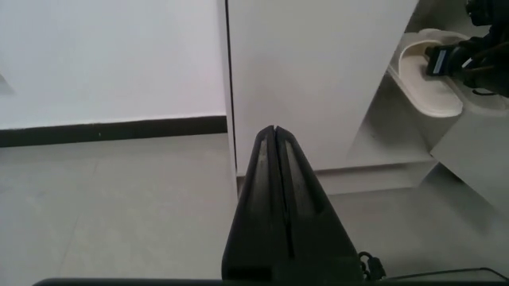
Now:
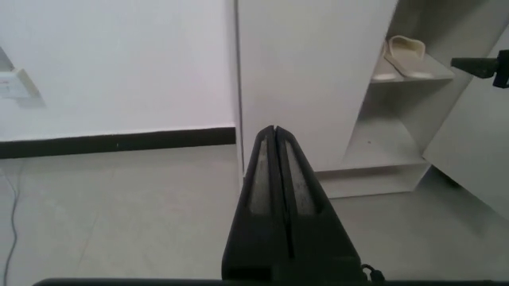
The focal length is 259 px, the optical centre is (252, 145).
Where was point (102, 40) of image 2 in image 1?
[70, 17]
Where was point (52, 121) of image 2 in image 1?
[22, 109]
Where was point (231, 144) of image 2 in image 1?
[220, 134]
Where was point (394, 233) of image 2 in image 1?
[395, 234]
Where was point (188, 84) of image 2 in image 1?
[173, 69]
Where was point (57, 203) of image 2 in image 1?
[34, 199]
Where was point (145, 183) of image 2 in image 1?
[130, 178]
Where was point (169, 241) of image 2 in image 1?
[156, 242]
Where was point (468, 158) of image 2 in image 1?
[484, 161]
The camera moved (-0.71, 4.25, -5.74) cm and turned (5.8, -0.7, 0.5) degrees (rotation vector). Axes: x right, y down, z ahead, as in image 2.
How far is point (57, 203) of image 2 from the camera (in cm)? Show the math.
Same point in image 1: (34, 199)
Lens distortion: small
With the camera's turn undone = (34, 199) rotated by (-5.8, 0.7, -0.5) degrees = (34, 228)
Shift in y = 228 − 203 = 25 px
Pixels from centre = 228 − 145 = 83 px
Depth = (focal length × move down − pixels from centre × move ahead) ÷ shift = (259 × 4.25 − 83 × (-5.74)) ÷ 25 = (1100.75 − (-476.42)) ÷ 25 = 1577.17 ÷ 25 = 63.1 cm
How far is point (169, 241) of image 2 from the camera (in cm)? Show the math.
Same point in image 1: (156, 242)
Lens distortion: small
With the camera's turn undone = (156, 242) rotated by (-5.8, 0.7, -0.5) degrees = (156, 274)
Shift in y = 274 − 241 = 33 px
Pixels from centre = 274 − 145 = 129 px
Depth = (focal length × move down − pixels from centre × move ahead) ÷ shift = (259 × 4.25 − 129 × (-5.74)) ÷ 33 = (1100.75 − (-740.46)) ÷ 33 = 1841.21 ÷ 33 = 55.8 cm
